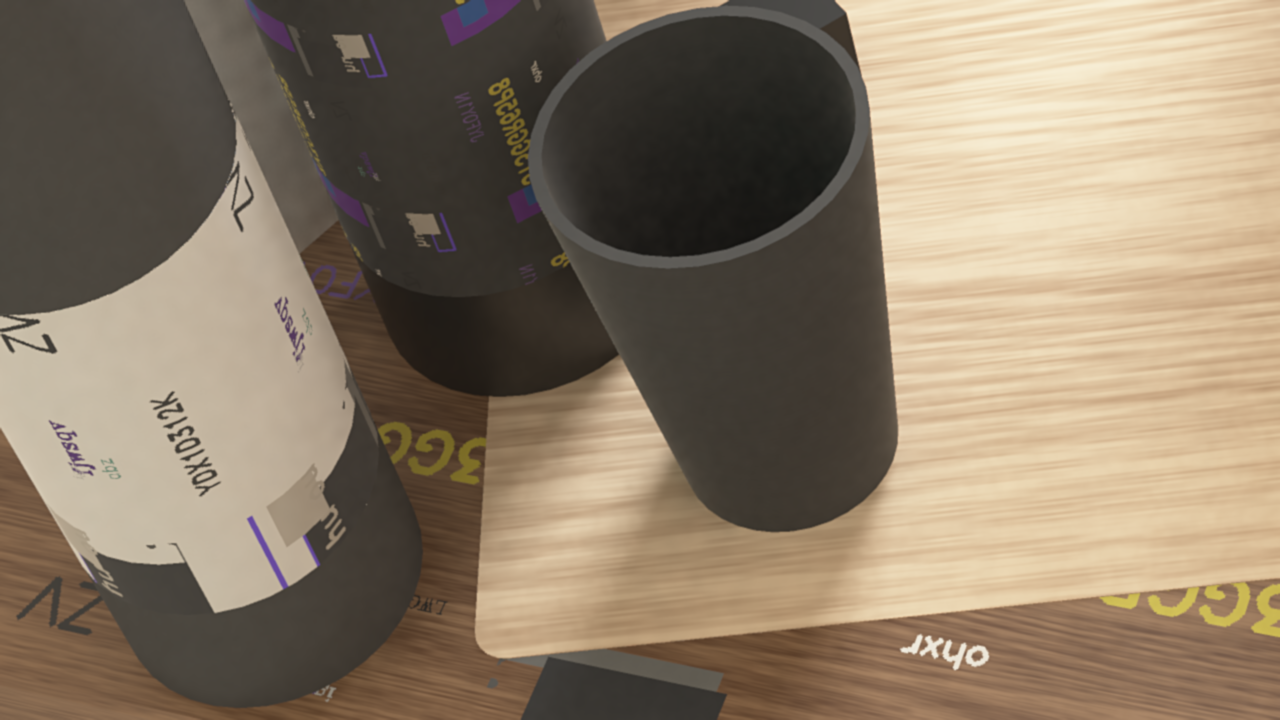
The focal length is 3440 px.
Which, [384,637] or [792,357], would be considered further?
[384,637]

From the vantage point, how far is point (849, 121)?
75.7 centimetres

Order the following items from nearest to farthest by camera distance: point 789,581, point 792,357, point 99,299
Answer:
point 99,299
point 792,357
point 789,581

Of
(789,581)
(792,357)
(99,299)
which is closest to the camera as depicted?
(99,299)

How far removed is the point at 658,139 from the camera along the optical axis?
0.786 meters

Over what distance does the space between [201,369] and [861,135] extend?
5.85 inches

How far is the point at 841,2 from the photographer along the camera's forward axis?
917 millimetres

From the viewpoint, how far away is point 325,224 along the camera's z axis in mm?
905

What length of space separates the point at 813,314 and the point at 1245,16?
0.197 m

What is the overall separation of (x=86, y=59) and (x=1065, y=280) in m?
0.276

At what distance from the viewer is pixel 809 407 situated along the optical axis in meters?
0.772

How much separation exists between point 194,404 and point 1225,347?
0.250m

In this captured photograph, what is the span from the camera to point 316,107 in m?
0.786

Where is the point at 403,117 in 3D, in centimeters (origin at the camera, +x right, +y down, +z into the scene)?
(-5.3, -5.5, 77.7)

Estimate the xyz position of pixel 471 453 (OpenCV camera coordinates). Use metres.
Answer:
(-0.042, 0.023, 0.849)

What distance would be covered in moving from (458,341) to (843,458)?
10.7 centimetres

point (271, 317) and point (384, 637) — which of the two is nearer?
point (271, 317)

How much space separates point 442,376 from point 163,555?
4.55 inches

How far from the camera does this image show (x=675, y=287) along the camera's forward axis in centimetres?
72.7

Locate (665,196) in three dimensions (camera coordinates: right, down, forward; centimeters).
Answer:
(0.6, -3.8, 79.7)

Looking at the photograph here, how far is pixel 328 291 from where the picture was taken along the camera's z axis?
89.3 cm

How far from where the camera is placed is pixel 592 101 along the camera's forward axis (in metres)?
0.768
